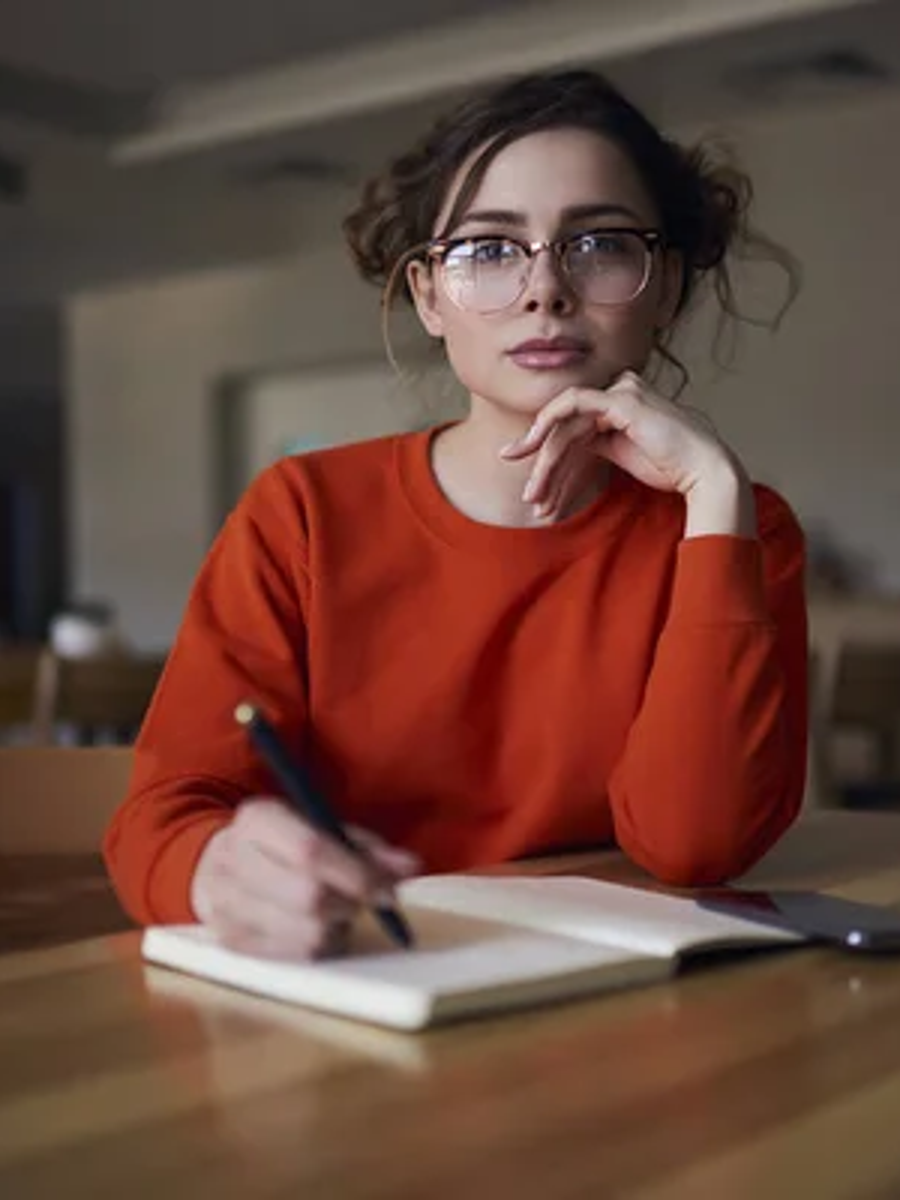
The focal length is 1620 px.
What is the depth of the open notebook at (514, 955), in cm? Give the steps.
Opposite edges: (145, 955), (802, 938)
Physical size ≈ 29.4 cm
Size in the image = √((802 − 145)² + (955 − 938)²) = 657 px
Distance = focal length × physical size / size in the image = 1620 × 29.4 / 657 = 72.5 cm
